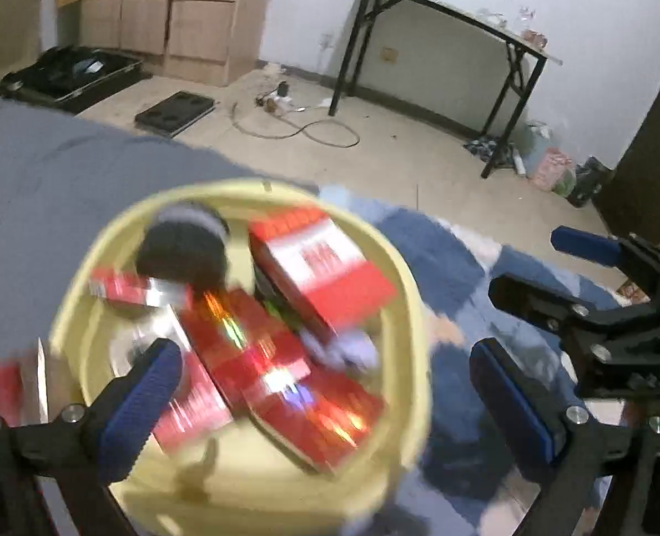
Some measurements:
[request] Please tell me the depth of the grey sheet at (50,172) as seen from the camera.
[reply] About 26.5 cm.
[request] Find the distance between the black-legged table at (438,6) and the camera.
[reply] About 101.1 cm.
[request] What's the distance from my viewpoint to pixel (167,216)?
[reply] About 21.4 cm.
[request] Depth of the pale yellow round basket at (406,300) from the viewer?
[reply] About 23.6 cm.
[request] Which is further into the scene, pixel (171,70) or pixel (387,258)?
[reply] Pixel (171,70).
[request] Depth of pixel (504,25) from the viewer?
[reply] About 107.2 cm.
